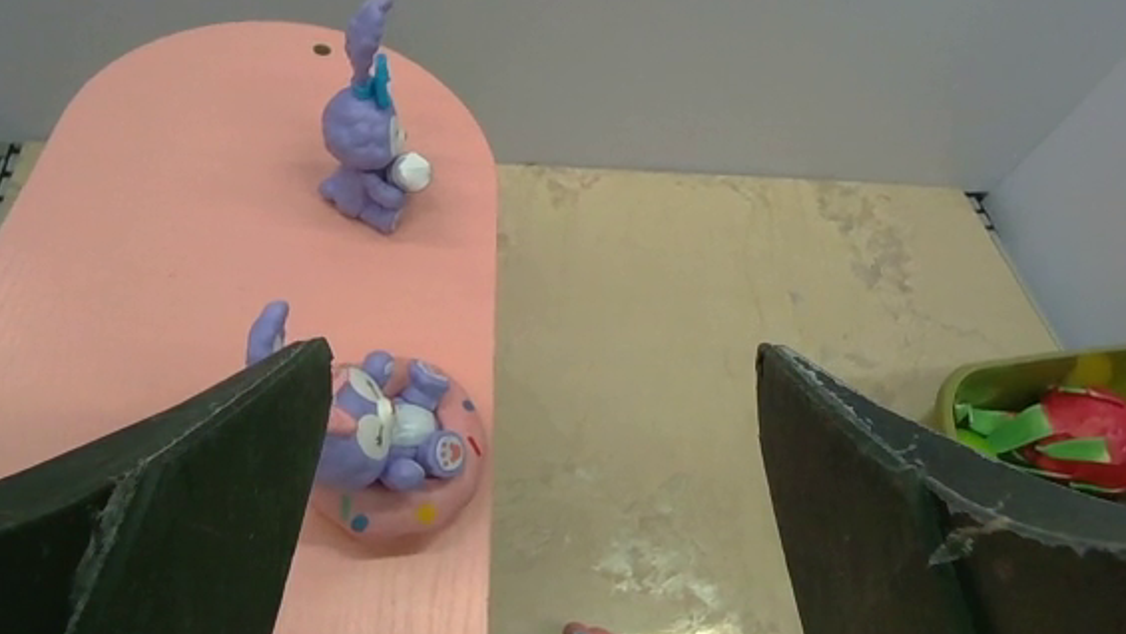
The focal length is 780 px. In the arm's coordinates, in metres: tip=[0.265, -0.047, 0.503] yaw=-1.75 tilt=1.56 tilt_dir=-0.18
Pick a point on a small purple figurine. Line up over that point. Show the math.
Small purple figurine: pixel (367, 190)
Going straight down, the gripper lands at: (446, 576)
Error right in the image ≈ -0.049 m
Error up in the image ≈ 0.134 m
Image right, in the arm's axes = (cos(yaw), sin(yaw)) = (cos(-1.75), sin(-1.75)) = (-0.178, -0.984)
Image up, in the arm's axes = (-sin(yaw), cos(yaw)) = (0.984, -0.178)
Move = error right × image right + error up × image up = -0.049 × (-0.178, -0.984) + 0.134 × (0.984, -0.178) = (0.141, 0.024) m
Target = tip + move = (0.265, -0.047) + (0.141, 0.024) = (0.406, -0.023) m
Distance to move = √(0.141² + 0.024²) = 0.143 m
Already lined up (within 0.02 m)? 0.143 ≥ 0.02, so no
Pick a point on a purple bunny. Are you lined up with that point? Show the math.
Purple bunny: pixel (385, 439)
Going straight down, the gripper lands at: (446, 576)
Error right in the image ≈ -0.026 m
Error up in the image ≈ 0.025 m
Image right, in the arm's axes = (cos(yaw), sin(yaw)) = (cos(-1.75), sin(-1.75)) = (-0.178, -0.984)
Image up, in the arm's axes = (-sin(yaw), cos(yaw)) = (0.984, -0.178)
Move = error right × image right + error up × image up = -0.026 × (-0.178, -0.984) + 0.025 × (0.984, -0.178) = (0.029, 0.021) m
Target = tip + move = (0.265, -0.047) + (0.029, 0.021) = (0.294, -0.026) m
Distance to move = √(0.029² + 0.021²) = 0.036 m
Lined up (within 0.02 m)? 0.036 ≥ 0.02, so no
